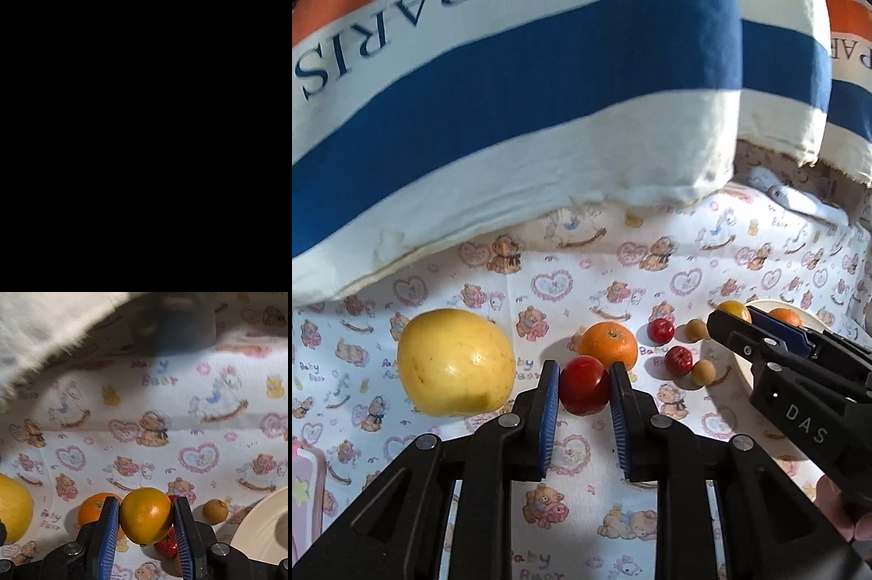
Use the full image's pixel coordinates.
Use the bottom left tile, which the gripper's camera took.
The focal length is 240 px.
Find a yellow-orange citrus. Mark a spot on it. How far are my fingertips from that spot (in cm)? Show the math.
Where the fingertips would meet: pixel (147, 507), depth ≈ 12.9 cm
Yellow-orange citrus: pixel (146, 515), depth ≈ 11.1 cm
Forward = object depth - fingertip depth = 11.1 - 12.9 = -1.8 cm
Right of the fingertips ≈ -0.1 cm
Down from the fingertips ≈ -0.1 cm
Straight-line distance = sqrt(forward^2 + right^2 + down^2) = sqrt((-1.8)^2 + (-0.1)^2 + (-0.1)^2) = 1.8 cm
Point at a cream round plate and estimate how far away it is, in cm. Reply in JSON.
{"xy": [263, 529], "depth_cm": 17.9}
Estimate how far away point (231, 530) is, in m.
0.200
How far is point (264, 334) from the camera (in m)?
0.206
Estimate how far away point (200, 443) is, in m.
0.204
